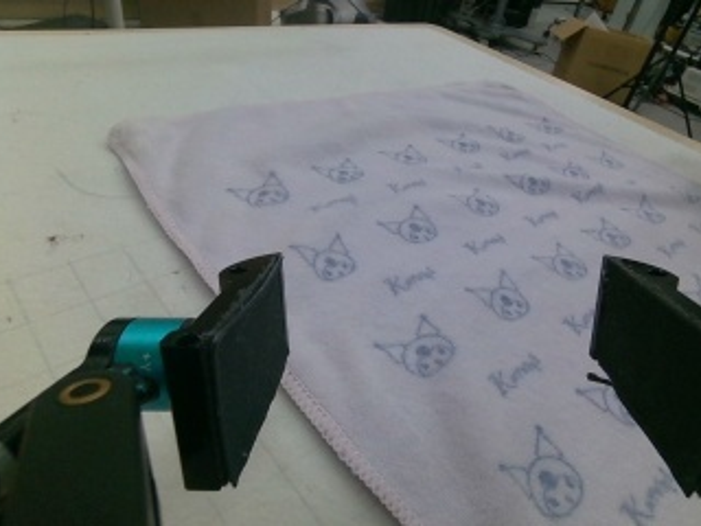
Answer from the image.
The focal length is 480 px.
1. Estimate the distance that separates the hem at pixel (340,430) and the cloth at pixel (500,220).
Roughly 6.4 inches.
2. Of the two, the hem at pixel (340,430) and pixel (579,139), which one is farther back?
Pixel (579,139) is further away.
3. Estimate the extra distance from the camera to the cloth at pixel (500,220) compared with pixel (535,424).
The cloth at pixel (500,220) sits 4.0 inches further back.
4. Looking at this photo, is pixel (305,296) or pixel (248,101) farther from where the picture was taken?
It's pixel (248,101).
